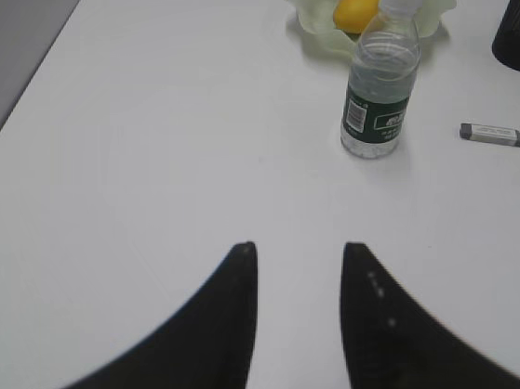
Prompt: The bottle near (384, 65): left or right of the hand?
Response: right

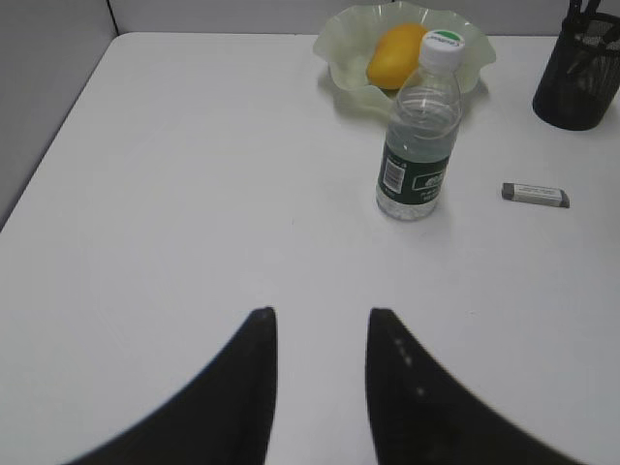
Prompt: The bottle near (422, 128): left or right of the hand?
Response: right

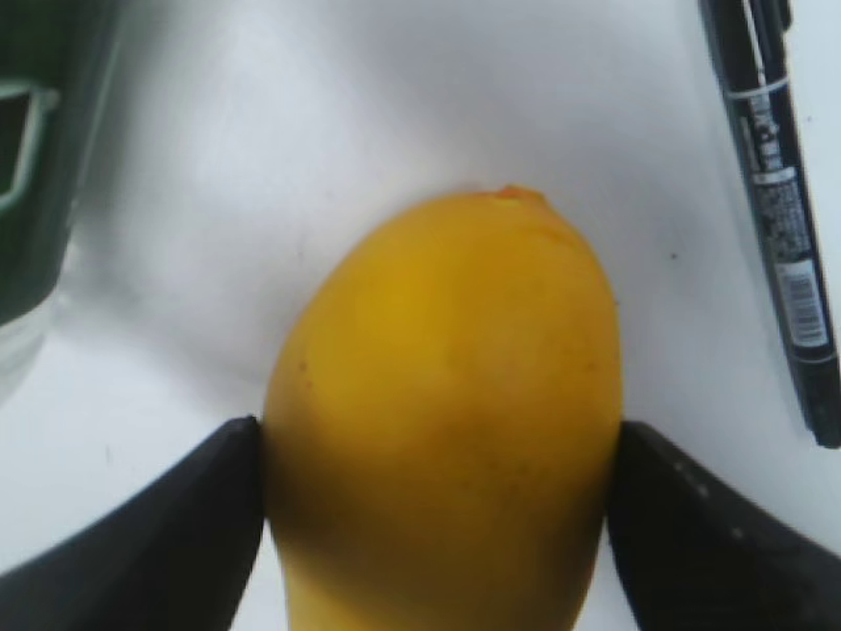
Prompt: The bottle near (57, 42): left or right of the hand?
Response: left

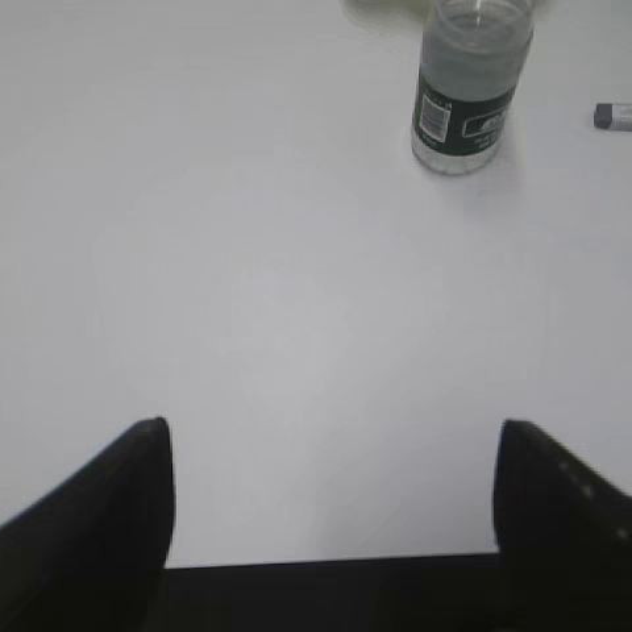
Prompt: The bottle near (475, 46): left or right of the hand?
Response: right

